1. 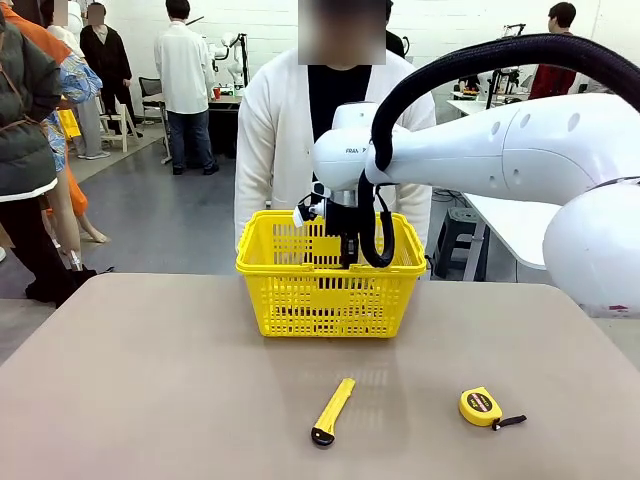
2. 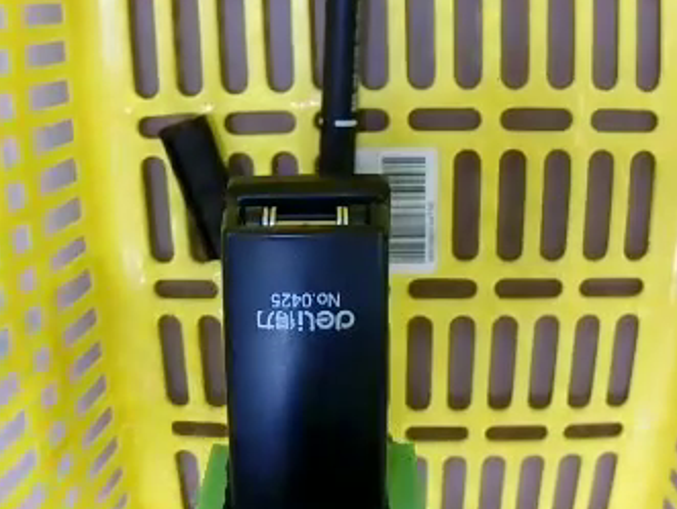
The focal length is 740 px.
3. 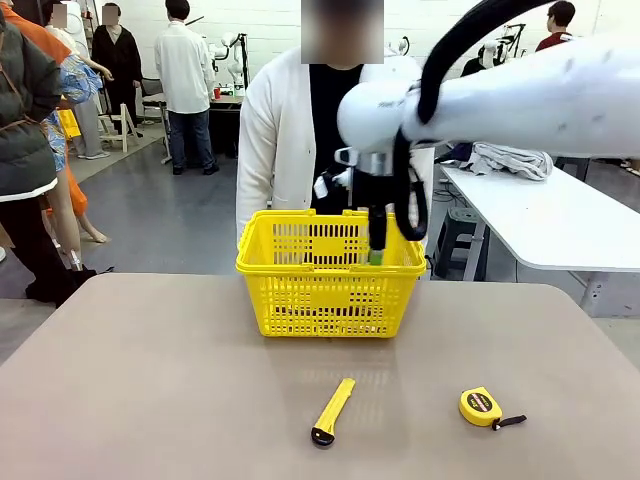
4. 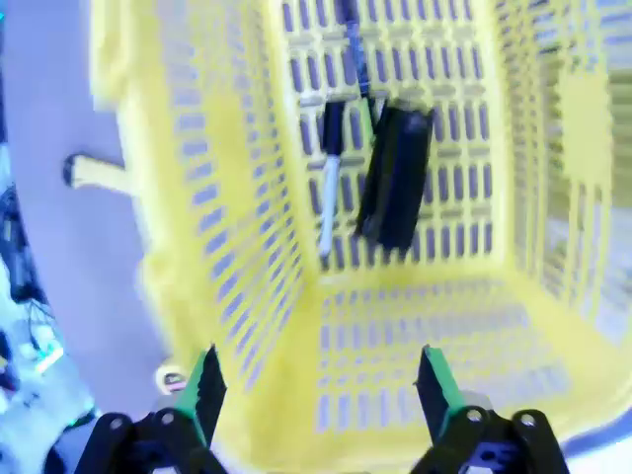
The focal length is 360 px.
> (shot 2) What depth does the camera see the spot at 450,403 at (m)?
About 0.246 m from the camera.
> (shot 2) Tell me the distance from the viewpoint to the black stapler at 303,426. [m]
Around 0.122 m.
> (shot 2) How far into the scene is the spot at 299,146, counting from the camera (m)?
Depth: 0.221 m.
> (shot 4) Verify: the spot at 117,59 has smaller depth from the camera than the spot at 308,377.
yes
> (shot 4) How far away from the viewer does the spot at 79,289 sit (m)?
Depth: 0.369 m.
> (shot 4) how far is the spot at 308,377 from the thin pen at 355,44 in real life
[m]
~0.255 m
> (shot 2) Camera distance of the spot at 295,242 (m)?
Its depth is about 0.118 m.
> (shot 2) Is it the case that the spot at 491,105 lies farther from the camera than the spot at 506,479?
no
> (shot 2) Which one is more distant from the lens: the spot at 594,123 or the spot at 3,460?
The spot at 594,123 sits farther back.
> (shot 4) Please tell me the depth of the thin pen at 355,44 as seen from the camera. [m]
It's roughly 0.257 m from the lens.
